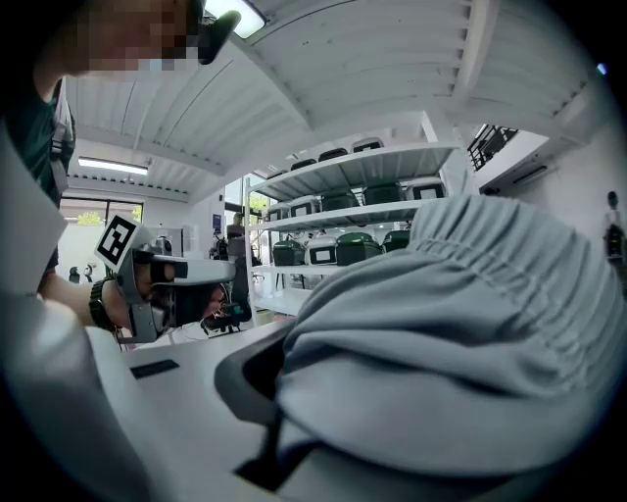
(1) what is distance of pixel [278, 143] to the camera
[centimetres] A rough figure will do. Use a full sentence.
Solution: In camera coordinates, pixel [278, 143] has a depth of 192 centimetres.
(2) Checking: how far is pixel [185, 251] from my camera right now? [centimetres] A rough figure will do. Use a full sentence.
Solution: From the viewpoint of this photo, pixel [185, 251] is 307 centimetres away.
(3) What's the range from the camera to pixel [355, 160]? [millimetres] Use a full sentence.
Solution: Pixel [355, 160] appears at a camera distance of 986 millimetres.
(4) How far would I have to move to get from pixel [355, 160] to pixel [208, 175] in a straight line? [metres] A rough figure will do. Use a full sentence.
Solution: The real-world distance between pixel [355, 160] and pixel [208, 175] is approximately 3.24 metres.
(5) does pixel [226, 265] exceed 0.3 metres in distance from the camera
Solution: no
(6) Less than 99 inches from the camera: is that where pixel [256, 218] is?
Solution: no
